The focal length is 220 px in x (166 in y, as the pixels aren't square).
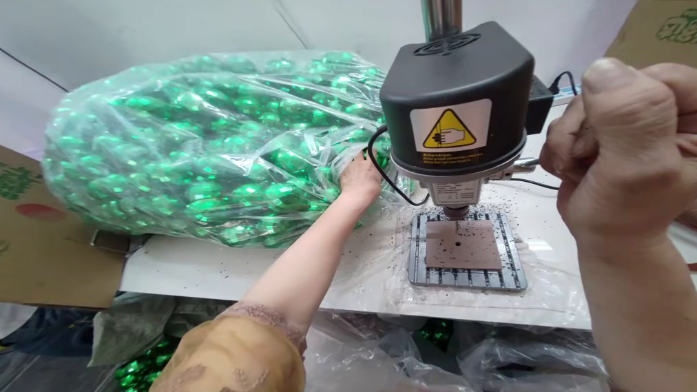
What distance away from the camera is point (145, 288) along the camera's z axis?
23.65 inches

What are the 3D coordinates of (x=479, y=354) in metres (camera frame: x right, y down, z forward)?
(0.203, 0.328, 0.287)

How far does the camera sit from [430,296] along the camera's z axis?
1.029 feet

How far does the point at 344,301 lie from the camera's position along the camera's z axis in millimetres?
366

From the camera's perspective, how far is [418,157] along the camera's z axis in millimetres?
134

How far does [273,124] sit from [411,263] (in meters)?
0.417

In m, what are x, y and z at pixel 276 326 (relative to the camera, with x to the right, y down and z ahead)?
(-0.069, 0.168, 0.210)

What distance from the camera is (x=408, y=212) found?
448 mm

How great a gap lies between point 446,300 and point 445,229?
0.485 feet

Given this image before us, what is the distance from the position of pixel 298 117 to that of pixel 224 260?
0.490 metres

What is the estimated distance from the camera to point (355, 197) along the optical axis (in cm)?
33.4

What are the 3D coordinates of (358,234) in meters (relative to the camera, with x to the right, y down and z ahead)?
(0.022, 0.112, 0.468)

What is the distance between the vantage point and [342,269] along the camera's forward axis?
1.366ft

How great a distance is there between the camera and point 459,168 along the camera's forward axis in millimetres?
126

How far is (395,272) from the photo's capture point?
36.8 cm
